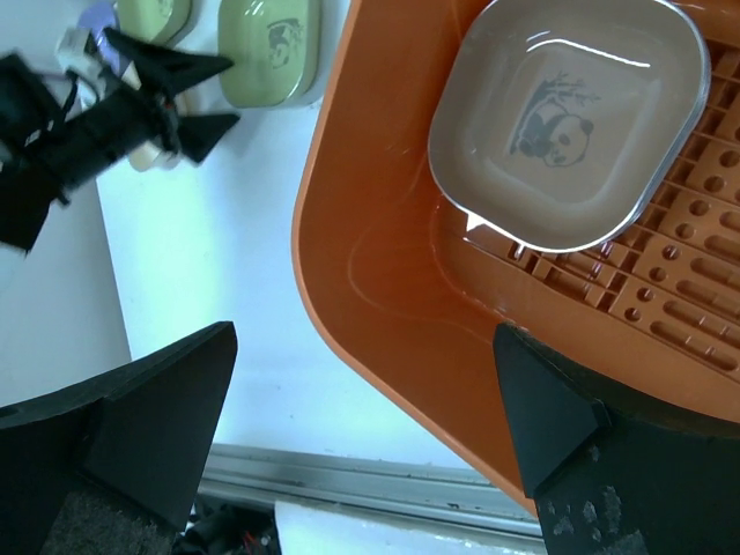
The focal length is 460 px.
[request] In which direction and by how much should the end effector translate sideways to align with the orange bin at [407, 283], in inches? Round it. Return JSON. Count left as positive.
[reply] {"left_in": -1}
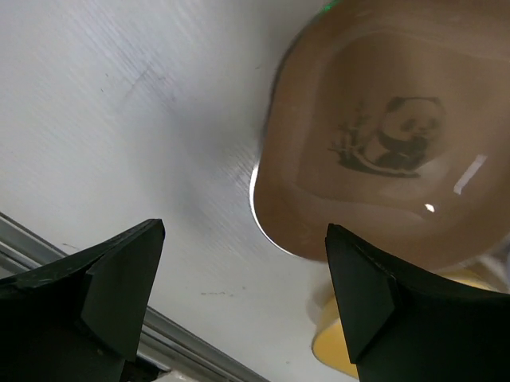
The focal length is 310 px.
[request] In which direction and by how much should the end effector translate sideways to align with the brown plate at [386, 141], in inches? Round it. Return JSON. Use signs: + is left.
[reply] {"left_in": -3}
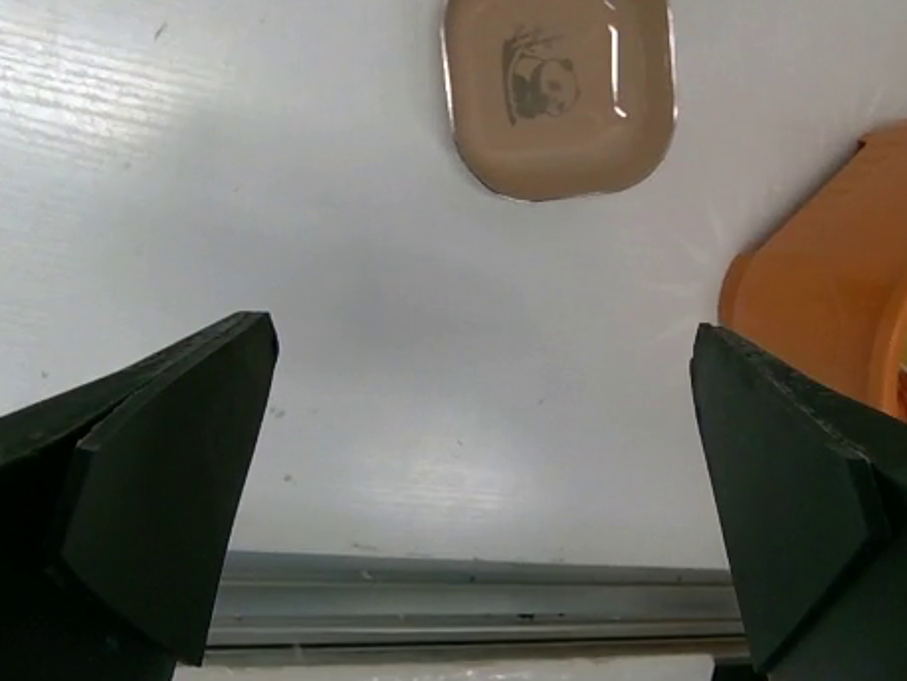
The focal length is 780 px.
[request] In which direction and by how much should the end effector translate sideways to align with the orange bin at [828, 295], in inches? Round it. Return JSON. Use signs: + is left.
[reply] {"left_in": -7}
